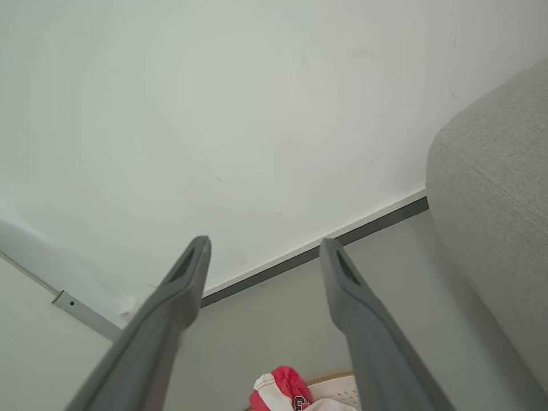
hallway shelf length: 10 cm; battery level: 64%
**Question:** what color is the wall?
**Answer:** the wall is white.

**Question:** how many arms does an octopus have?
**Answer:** an octopus has eight arms.

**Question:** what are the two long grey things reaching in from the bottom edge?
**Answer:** the gripper's fingers

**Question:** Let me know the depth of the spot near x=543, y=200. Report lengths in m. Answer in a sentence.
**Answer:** The spot near x=543, y=200 sits about 0.236 m away.

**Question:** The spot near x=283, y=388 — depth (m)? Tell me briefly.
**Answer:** Looks like 0.412 m.

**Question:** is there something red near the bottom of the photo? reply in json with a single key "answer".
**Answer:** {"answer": "yes"}

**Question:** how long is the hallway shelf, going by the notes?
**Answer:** the hallway shelf is 10 cm long.

